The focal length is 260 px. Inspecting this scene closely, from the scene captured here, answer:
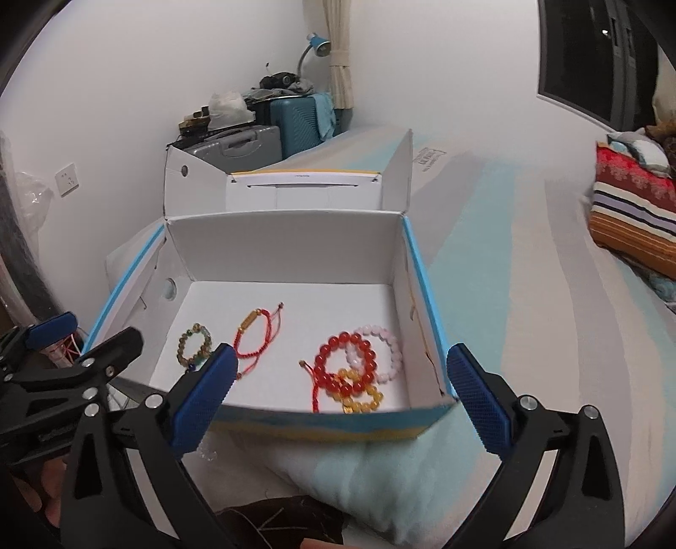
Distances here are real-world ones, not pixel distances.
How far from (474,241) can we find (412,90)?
0.997m

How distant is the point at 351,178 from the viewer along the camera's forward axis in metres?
0.517

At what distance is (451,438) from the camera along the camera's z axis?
0.213 metres

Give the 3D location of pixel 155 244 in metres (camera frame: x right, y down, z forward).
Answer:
(-0.253, -0.040, 0.277)

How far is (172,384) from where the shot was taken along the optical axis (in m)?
0.247

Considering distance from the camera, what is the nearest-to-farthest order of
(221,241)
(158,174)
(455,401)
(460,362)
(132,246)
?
1. (460,362)
2. (455,401)
3. (221,241)
4. (132,246)
5. (158,174)

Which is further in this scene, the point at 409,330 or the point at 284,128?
the point at 284,128

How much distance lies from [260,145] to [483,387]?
1072 mm

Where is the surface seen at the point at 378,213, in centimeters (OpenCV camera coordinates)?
(3.9, -7.4, 30.5)

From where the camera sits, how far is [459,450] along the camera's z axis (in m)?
0.201

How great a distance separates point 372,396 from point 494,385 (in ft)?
0.671

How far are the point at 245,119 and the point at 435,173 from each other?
766mm

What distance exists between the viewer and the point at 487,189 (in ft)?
2.555

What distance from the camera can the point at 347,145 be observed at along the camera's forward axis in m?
1.038

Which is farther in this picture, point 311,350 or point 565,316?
point 565,316

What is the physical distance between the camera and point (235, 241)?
0.329 metres

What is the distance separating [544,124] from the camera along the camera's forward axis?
772 mm

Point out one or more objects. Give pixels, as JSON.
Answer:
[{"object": "red bead bracelet", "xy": [344, 338]}]
